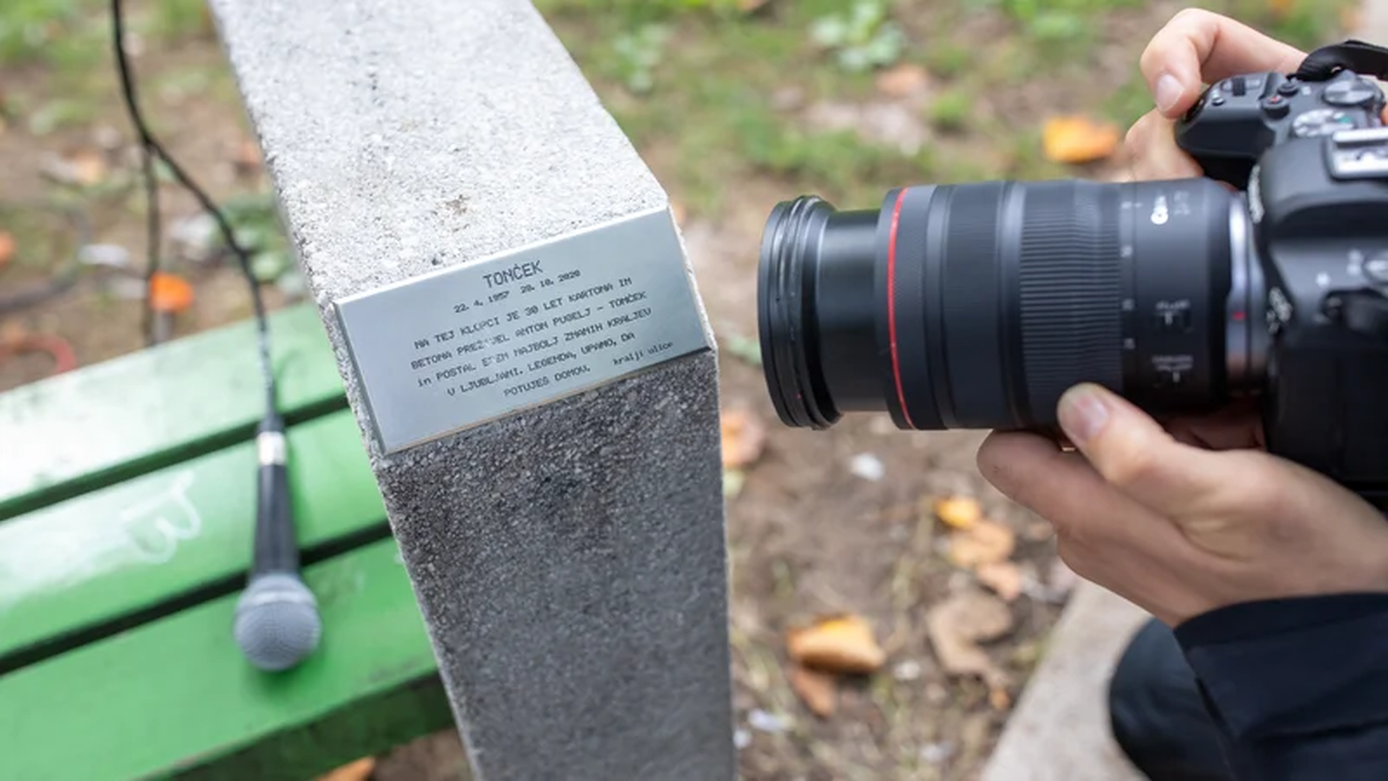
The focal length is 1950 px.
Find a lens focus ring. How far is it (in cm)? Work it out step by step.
Location: (1069, 290)
Opposite edges: (1054, 420), (1073, 183)
Apparent size = sqrt((1073 - 1054)^2 + (420 - 183)^2) = 238 px
Real size: about 9.0 cm
Depth = focal length * real size / apparent size = 1950 * 9.0 / 238 = 73.7 cm
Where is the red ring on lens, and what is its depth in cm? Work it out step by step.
Location: (894, 304)
Opposite edges: (897, 193), (906, 424)
Apparent size = sqrt((906 - 897)^2 + (424 - 193)^2) = 231 px
Real size: about 8.9 cm
Depth = focal length * real size / apparent size = 1950 * 8.9 / 231 = 75.1 cm
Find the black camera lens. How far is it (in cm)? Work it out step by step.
Location: (1008, 301)
Opposite edges: (762, 315), (1258, 287)
Apparent size = sqrt((1258 - 762)^2 + (315 - 287)^2) = 497 px
Real size: about 19.0 cm
Depth = focal length * real size / apparent size = 1950 * 19.0 / 497 = 74.5 cm
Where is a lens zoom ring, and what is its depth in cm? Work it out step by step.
Location: (974, 306)
Opposite edges: (972, 184), (975, 427)
Apparent size = sqrt((975 - 972)^2 + (427 - 184)^2) = 243 px
Real size: about 9.3 cm
Depth = focal length * real size / apparent size = 1950 * 9.3 / 243 = 74.6 cm
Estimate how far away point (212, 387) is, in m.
1.032
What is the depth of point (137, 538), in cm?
95.2
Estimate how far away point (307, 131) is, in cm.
82.0
